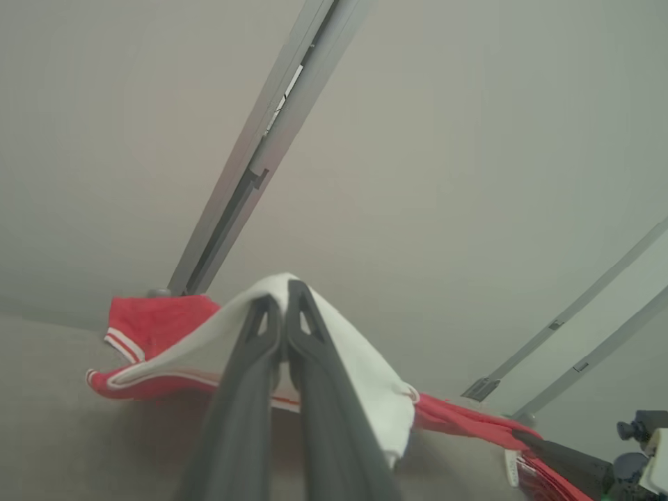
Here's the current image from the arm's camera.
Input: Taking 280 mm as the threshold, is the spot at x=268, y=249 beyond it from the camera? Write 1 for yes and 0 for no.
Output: 1
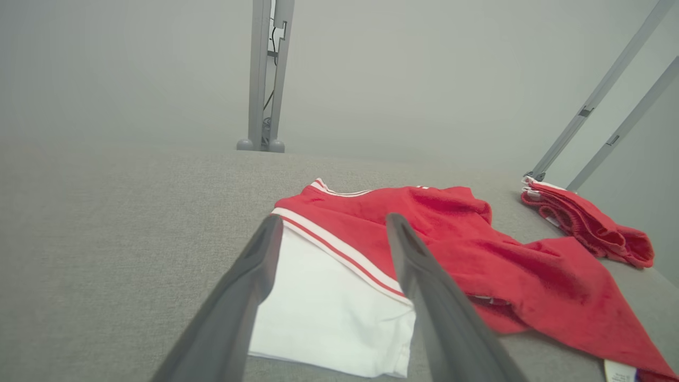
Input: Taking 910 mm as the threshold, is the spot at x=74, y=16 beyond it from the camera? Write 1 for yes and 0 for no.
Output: 0
